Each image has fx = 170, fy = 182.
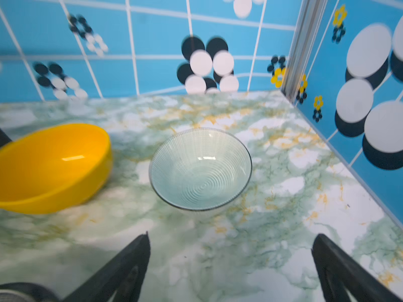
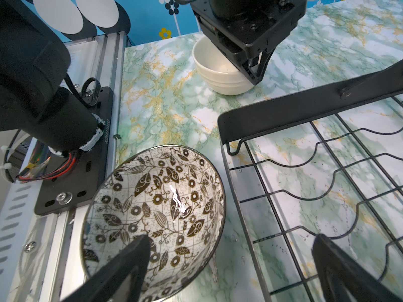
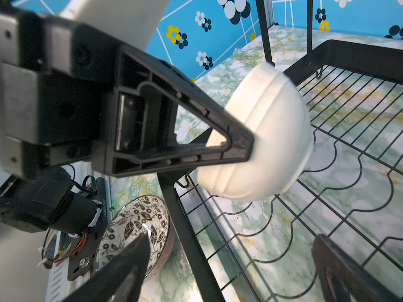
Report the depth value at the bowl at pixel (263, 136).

~10.0 cm

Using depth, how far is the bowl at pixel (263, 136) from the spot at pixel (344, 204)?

~19.1 cm

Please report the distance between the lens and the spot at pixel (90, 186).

~45.1 cm

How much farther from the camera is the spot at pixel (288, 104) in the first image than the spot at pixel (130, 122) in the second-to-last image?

8.9 cm

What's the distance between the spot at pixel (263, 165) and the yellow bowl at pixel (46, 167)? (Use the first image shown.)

~28.8 cm

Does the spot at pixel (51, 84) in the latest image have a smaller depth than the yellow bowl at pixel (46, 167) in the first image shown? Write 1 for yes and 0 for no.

1

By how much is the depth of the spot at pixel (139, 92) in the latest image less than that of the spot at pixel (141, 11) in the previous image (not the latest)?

29.9 cm

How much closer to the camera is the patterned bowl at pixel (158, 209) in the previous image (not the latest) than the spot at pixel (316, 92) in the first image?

16.3 cm

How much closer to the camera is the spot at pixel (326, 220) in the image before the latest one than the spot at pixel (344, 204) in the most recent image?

3.5 cm

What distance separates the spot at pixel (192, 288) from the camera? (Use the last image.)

~23.2 cm

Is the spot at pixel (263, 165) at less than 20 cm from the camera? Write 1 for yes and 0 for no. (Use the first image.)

0

